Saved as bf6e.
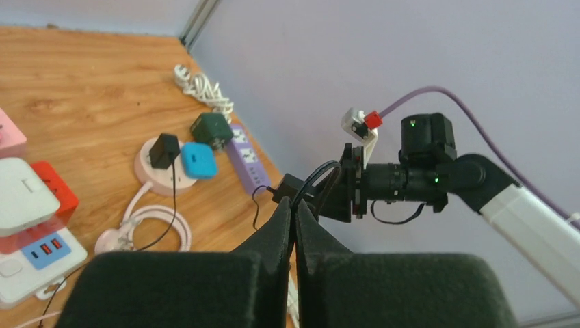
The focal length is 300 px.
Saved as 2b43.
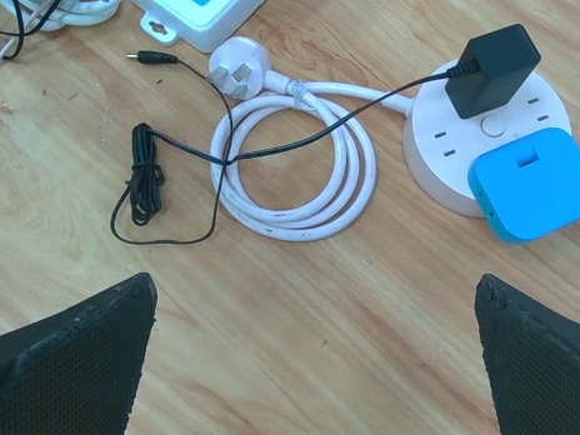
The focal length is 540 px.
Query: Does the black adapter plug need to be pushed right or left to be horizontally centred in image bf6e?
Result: right
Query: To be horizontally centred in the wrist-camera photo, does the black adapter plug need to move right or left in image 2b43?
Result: left
